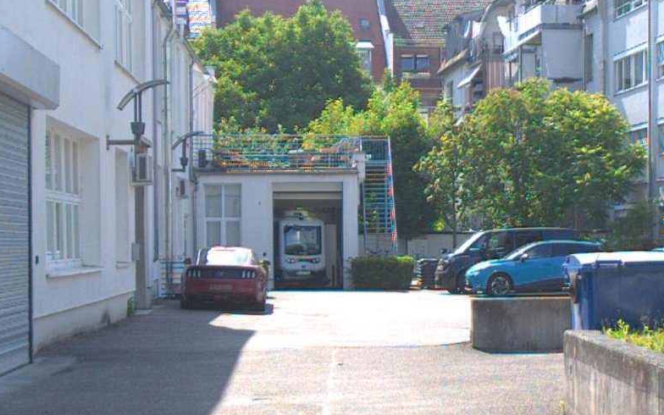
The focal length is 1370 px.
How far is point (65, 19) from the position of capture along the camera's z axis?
20468mm

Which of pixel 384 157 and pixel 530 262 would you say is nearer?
pixel 530 262

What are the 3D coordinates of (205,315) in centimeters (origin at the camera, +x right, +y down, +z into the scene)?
(-270, 219, 2922)

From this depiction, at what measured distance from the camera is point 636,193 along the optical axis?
55943 mm

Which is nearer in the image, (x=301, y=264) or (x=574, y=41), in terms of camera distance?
(x=301, y=264)

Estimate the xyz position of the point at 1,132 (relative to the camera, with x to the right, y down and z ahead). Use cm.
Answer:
(-389, -83, 1636)

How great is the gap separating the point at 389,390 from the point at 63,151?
31.3 feet

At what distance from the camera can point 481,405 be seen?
12.7m

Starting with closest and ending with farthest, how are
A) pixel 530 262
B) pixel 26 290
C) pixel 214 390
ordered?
1. pixel 214 390
2. pixel 26 290
3. pixel 530 262

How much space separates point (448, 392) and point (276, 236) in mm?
34287

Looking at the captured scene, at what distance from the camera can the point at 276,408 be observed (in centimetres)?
1329

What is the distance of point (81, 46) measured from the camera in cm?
2208

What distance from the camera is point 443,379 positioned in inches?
602

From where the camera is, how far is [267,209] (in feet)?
156

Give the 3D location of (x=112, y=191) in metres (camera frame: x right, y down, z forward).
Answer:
(-4.00, -0.26, 25.17)

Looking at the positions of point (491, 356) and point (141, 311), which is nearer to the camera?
point (491, 356)

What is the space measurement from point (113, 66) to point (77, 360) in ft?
28.0

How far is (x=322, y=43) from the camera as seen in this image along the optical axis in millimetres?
80053

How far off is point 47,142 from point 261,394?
20.1ft

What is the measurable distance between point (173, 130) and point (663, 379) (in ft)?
112

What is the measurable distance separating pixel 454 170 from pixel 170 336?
3344 cm

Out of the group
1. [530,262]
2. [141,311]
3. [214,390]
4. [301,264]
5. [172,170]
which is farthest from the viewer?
[301,264]

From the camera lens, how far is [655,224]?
53.7m
